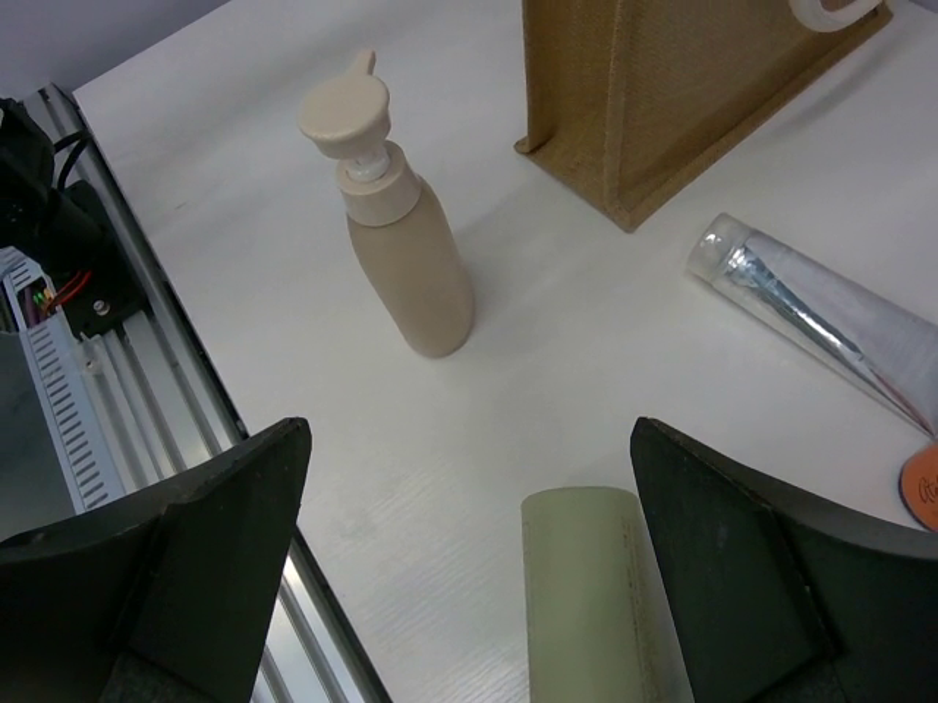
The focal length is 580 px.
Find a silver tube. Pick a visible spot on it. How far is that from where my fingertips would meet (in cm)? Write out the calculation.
Where the fingertips would meet: at (468, 432), depth ~ 14.9 cm
Silver tube: at (871, 340), depth ~ 37.5 cm
Ahead = object depth - fingertip depth = 37.5 - 14.9 = 22.6 cm
Right of the fingertips ~ 26.3 cm
Down from the fingertips ~ -3.1 cm
Straight-line distance = sqrt(ahead**2 + right**2 + down**2) = sqrt(22.6**2 + 26.3**2 + (-3.1)**2) = 34.8 cm
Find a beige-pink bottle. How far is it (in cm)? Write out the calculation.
Location: (399, 227)
Opposite edges: (349, 228), (431, 192)
Size in pixels = sqrt((431 - 349)**2 + (228 - 192)**2) = 90 px
True size ~ 5.3 cm
Distance from the camera = focal length * true size / size in pixels = 580 * 5.3 / 90 = 34.2 cm
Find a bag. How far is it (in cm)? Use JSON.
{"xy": [647, 88], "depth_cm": 36.5}
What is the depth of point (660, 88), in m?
0.37
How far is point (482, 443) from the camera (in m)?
0.41
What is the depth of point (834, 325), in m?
0.38
